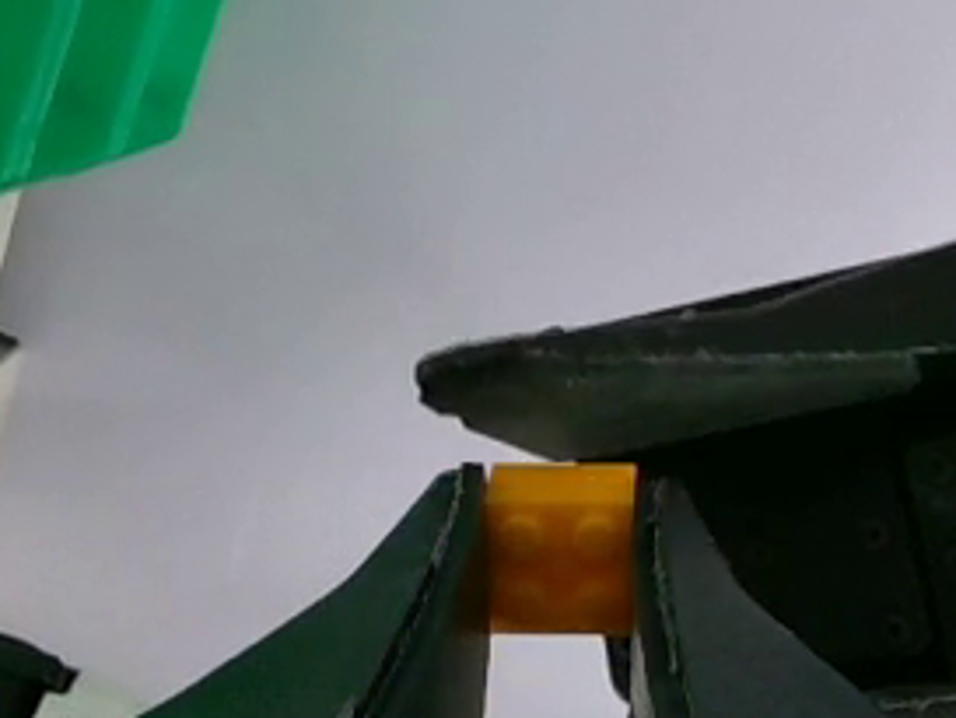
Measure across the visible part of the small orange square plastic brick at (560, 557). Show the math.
True span ≈ 1.7 cm
Edge pixels: (560, 467), (560, 632)
Span in pixels = 632 − 467 = 165 px
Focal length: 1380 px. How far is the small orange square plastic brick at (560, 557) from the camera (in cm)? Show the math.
Distance = focal length × true span ÷ span in pixels = 1380 × 1.7 ÷ 165 = 14.2 cm
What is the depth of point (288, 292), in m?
0.837
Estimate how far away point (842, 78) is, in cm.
79.3
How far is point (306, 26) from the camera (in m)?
0.777
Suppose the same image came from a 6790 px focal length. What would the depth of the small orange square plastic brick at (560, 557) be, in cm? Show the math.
Distance = focal length × true span ÷ span in pixels = 6790 × 1.7 ÷ 165 = 70.0 cm
